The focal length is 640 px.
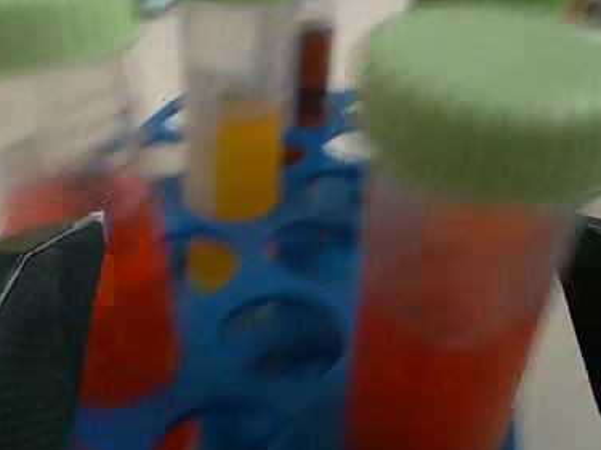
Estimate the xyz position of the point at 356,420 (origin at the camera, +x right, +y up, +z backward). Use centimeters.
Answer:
(1.0, -3.4, -11.5)

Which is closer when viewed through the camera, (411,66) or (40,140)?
(411,66)

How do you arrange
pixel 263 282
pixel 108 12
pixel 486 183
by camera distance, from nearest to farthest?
pixel 486 183, pixel 108 12, pixel 263 282

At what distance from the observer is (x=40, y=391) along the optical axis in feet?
0.24

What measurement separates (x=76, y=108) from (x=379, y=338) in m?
0.06

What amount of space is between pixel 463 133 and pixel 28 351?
2.12 inches

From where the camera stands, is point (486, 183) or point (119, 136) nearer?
point (486, 183)

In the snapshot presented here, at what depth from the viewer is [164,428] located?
12.2cm

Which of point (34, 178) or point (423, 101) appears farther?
point (34, 178)

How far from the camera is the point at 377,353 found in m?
0.10

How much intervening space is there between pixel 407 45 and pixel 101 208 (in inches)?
2.40

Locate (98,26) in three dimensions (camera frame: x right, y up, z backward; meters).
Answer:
(-0.031, 0.031, -0.094)

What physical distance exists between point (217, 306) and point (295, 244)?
0.04 m

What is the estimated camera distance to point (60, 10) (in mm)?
91

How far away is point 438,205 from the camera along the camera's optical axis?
78mm

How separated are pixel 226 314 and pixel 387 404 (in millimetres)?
56

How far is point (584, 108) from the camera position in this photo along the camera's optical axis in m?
0.07

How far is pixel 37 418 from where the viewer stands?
0.234 feet

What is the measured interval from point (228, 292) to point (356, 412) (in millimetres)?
55

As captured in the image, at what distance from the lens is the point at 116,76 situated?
0.10 m

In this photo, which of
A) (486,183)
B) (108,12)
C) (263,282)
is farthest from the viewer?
(263,282)

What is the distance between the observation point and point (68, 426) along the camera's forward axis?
81 millimetres

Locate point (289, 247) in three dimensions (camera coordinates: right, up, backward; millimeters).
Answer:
(-3, -6, -184)
